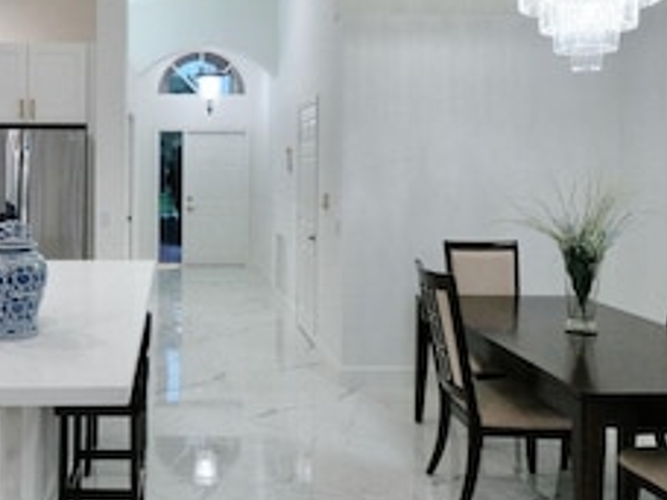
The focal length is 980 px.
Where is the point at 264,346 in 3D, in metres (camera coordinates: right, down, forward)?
(-0.53, 0.73, 7.37)

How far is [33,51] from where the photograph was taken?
6.23 meters

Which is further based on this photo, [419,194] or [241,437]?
[419,194]

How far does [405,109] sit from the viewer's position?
619 cm

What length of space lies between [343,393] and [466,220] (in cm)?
134

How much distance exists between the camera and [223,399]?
18.5ft

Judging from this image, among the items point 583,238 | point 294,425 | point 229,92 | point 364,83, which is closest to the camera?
point 583,238

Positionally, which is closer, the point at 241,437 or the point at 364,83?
the point at 241,437

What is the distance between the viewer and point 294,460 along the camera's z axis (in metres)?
4.47

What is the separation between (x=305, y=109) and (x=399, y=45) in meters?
1.52

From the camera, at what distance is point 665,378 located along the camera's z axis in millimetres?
3267

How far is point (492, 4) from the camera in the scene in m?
6.34

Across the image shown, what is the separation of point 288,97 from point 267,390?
3.68 m

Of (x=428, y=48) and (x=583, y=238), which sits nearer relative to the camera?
(x=583, y=238)

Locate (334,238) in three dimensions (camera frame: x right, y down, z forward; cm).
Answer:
(-1, -7, 641)

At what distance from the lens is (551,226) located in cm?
626

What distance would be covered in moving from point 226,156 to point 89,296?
9797mm

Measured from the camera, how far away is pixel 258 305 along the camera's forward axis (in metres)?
9.69

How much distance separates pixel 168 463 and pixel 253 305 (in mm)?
5378

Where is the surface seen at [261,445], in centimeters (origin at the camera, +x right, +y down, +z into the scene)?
(-35, 94, 468)

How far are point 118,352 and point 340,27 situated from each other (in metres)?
4.12

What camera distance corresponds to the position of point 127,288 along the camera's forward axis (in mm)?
3779

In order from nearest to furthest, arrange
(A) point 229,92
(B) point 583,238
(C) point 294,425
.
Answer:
(B) point 583,238 < (C) point 294,425 < (A) point 229,92
